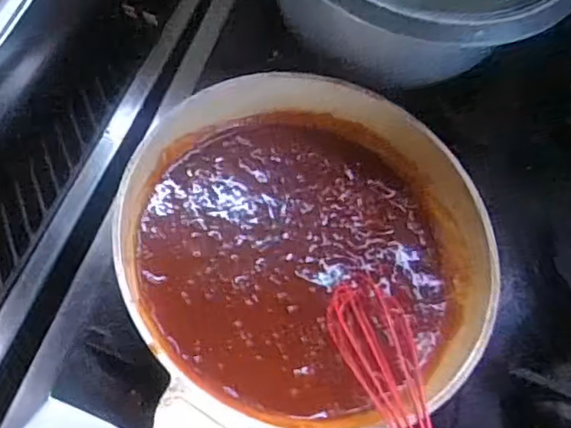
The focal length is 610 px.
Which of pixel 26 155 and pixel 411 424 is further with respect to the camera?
pixel 26 155

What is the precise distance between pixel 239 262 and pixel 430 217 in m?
0.169

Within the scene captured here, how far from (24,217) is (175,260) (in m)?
0.156

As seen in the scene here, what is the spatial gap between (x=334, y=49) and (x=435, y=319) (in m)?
0.237

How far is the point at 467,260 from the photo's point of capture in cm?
52.4

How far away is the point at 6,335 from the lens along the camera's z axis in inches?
18.95

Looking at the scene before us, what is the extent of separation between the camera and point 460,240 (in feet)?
1.733

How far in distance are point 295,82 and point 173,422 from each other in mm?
299

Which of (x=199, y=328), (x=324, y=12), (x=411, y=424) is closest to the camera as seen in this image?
(x=411, y=424)

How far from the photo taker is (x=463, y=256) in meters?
0.528

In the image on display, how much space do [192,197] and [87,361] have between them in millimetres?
159

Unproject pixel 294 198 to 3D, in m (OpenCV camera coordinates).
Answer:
(0.006, -0.014, 0.533)

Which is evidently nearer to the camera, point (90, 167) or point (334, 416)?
point (334, 416)

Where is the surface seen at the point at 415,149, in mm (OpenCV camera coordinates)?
(108, -56, 541)

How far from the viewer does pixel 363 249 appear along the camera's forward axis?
1.735ft

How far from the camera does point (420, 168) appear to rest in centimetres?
54.3

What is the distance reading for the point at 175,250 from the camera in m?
0.486

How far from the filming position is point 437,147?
1.725 ft

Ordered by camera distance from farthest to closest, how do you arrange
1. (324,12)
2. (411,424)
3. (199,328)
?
(324,12)
(199,328)
(411,424)

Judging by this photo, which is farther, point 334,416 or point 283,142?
point 283,142

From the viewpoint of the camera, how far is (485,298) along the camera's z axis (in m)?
0.488

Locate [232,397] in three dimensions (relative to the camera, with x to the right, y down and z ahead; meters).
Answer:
(-0.039, 0.127, 0.439)

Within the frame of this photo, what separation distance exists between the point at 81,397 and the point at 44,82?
0.300 metres
